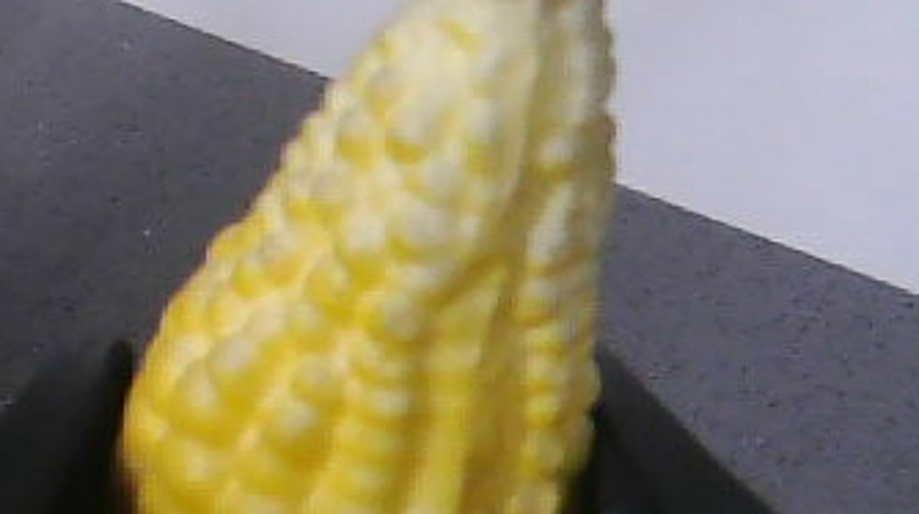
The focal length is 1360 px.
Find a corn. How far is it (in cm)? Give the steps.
Position in the image: (356, 430)
Endpoints: (145, 355), (588, 412)
Size in the image = √((588 - 145)² + (412 - 355)²) = 447 px
Actual size ≈ 3.3 cm
Depth = focal length × actual size / size in the image = 1360 × 3.3 / 447 = 10.0 cm
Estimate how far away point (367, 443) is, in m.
0.09
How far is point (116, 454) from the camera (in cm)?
10.2
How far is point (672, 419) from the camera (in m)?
0.10
